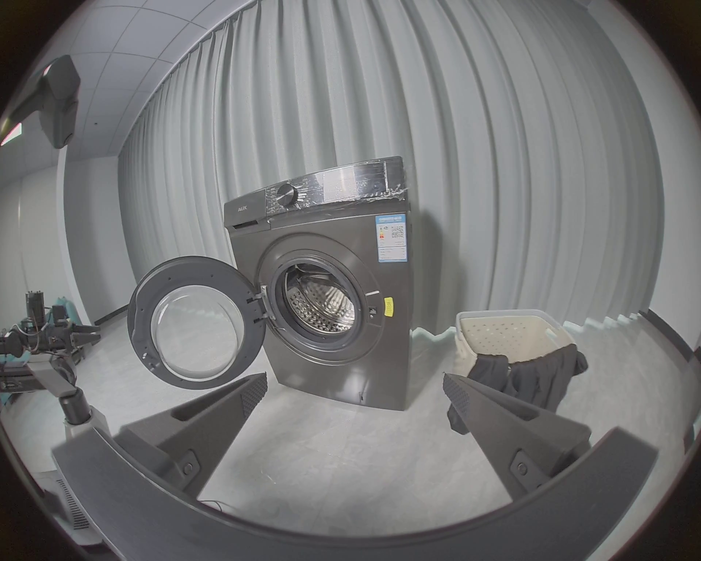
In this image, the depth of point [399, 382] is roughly 22.7 inches.
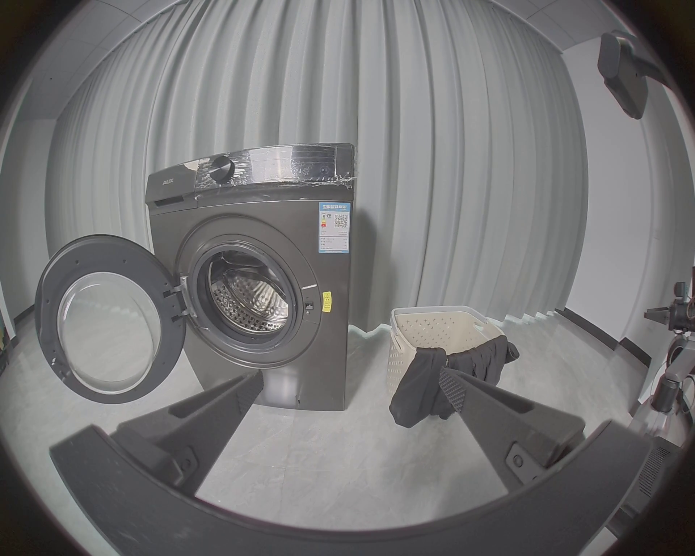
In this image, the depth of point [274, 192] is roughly 14.6 inches.
